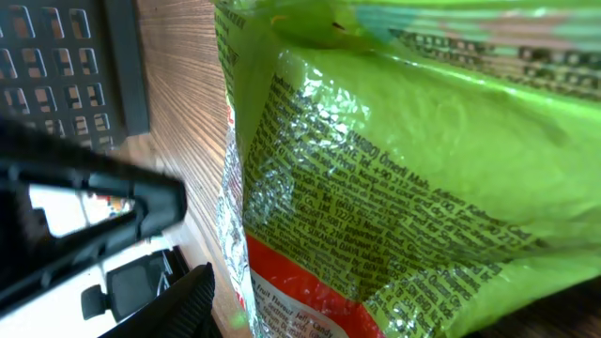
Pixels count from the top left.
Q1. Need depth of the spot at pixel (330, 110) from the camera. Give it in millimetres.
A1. Depth: 76 millimetres.

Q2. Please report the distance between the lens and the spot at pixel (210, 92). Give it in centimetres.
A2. The spot at pixel (210, 92) sits about 19 centimetres away.

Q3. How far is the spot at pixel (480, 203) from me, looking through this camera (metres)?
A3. Close to 0.06 metres.

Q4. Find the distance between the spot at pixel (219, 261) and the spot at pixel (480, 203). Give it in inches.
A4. Roughly 9 inches.

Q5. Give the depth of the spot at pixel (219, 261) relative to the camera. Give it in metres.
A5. The depth is 0.25 metres.

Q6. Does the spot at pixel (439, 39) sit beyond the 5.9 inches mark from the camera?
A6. No

